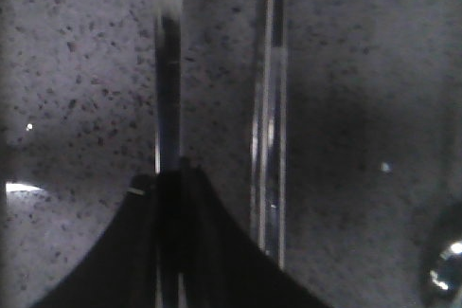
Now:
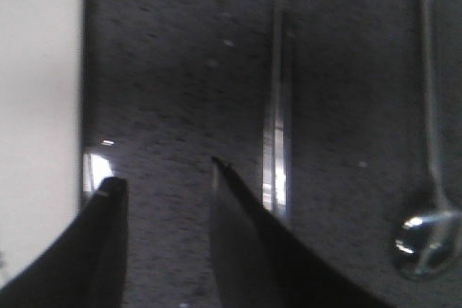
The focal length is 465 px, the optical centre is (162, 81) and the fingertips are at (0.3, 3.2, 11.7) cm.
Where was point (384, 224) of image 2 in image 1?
[412, 249]
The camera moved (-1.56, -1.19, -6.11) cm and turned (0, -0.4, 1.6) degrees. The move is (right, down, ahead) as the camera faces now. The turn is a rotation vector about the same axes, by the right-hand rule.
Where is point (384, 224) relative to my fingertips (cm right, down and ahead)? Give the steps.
In image 1: (412, 249)
Lens distortion: small
With the camera's turn undone = (412, 249) rotated by (0, 0.4, -1.6) degrees = (421, 243)
Disparity in x = 421 - 384 = 37 px
Pixels from centre = 421 - 162 = 259 px
Depth = (focal length * move right - pixels from centre * move ahead) / disparity = (465 * (-1.56) - 259 * (-6.11)) / 37 = (-725.4 - (-1582.49)) / 37 = 857.09 / 37 = 23.2 cm
Right of the camera ≈ 10.9 cm
Down from the camera ≈ 7.0 cm
From the fingertips = (right, down, depth) - fingertips = (10.9, 7.0, 23.2) - (0.3, 3.2, 11.7) = (10.6, 3.8, 11.5) cm
Between the fingers? no
